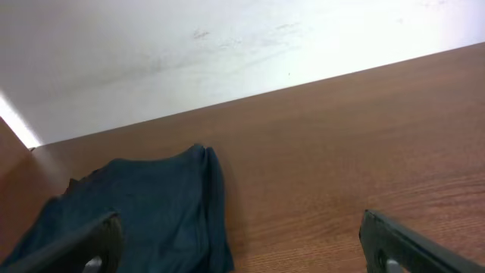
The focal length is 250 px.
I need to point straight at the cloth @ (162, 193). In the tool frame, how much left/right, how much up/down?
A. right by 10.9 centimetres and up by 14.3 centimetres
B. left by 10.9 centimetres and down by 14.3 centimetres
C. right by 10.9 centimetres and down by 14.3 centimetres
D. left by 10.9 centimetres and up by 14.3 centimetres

B. left by 10.9 centimetres and down by 14.3 centimetres

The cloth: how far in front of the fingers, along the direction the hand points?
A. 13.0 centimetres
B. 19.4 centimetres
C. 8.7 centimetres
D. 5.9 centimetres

B. 19.4 centimetres

